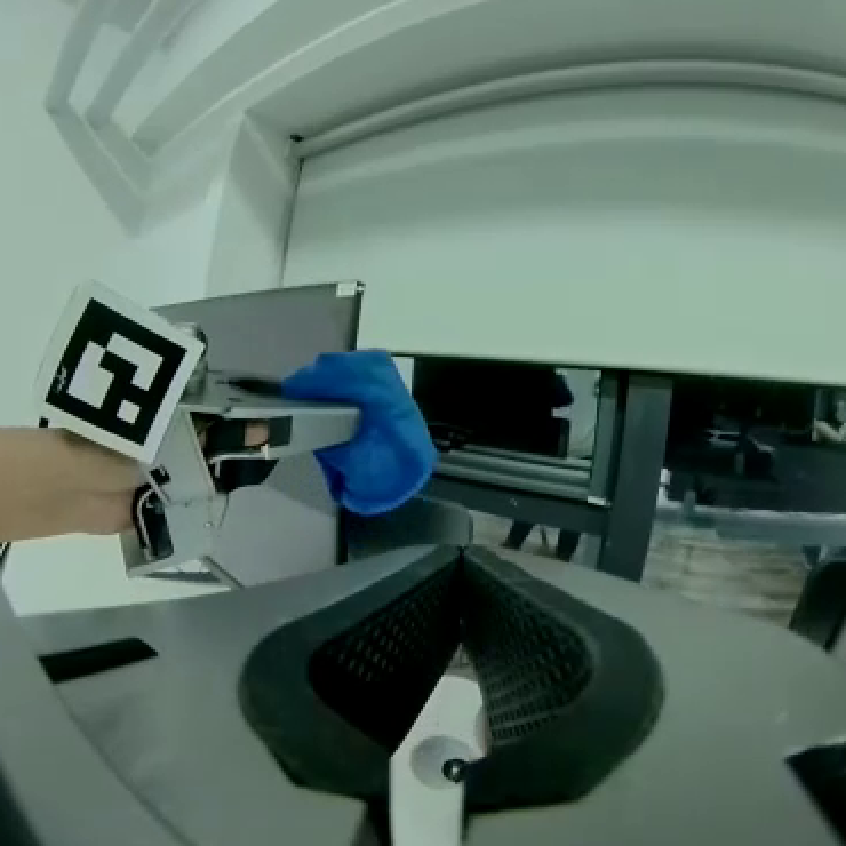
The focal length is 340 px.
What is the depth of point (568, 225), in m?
0.579
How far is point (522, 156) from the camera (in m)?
0.613
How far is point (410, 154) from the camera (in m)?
0.724
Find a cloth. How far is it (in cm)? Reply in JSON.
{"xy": [369, 428], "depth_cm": 24.5}
